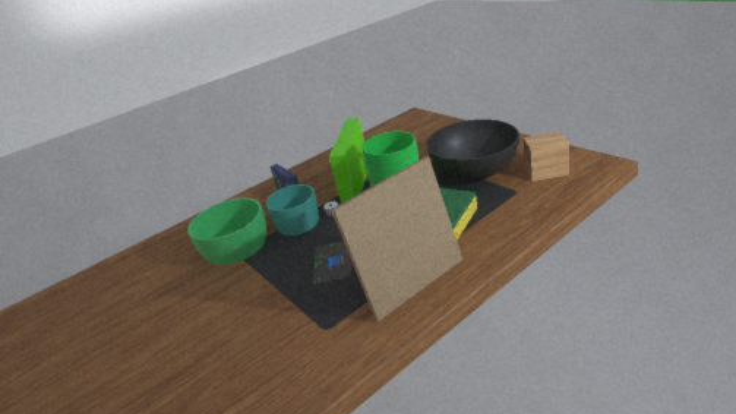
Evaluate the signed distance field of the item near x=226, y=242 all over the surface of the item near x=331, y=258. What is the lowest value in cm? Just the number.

9.1

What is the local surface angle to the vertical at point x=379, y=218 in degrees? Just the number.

14

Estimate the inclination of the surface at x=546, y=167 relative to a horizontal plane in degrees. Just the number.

90

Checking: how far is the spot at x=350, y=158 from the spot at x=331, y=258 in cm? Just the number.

18.2

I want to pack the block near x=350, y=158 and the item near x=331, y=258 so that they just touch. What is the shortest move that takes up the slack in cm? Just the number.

9.4

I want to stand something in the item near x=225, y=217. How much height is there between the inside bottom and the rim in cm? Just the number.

4.8

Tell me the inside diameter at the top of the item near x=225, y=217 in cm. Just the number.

10.9

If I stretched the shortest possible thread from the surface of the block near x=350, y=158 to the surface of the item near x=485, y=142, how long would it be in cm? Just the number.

12.3

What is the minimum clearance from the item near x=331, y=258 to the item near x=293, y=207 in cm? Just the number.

5.2

